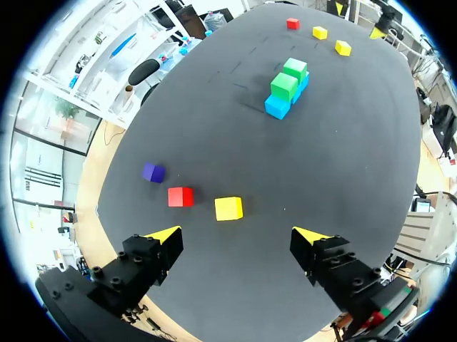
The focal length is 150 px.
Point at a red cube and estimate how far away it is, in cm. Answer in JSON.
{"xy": [179, 197], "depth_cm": 21.7}
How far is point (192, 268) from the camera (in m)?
0.223
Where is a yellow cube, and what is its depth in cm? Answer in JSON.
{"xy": [228, 209], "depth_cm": 19.3}
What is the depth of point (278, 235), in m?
0.197
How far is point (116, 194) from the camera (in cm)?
31.0
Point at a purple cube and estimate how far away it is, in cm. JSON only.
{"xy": [152, 172], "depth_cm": 24.2}
